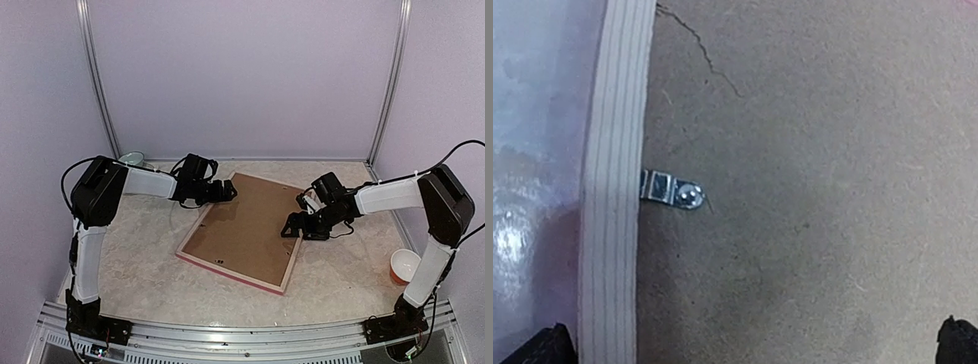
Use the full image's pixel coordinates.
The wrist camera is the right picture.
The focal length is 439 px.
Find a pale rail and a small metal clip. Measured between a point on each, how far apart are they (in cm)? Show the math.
Pale rail: at (612, 212), depth ≈ 11.1 cm
Small metal clip: at (671, 193), depth ≈ 12.4 cm
Offset across the image ≈ 1.4 cm
Depth offset = 12.4 - 11.1 = 1.3 cm
Distance = √(offset across the image² + depth offset²) = √(1.4² + 1.3²) = 1.9 cm
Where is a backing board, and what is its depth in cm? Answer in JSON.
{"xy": [872, 188], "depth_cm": 15.4}
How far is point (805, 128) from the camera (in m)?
0.15
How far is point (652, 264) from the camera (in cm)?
11.6
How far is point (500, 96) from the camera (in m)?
0.11
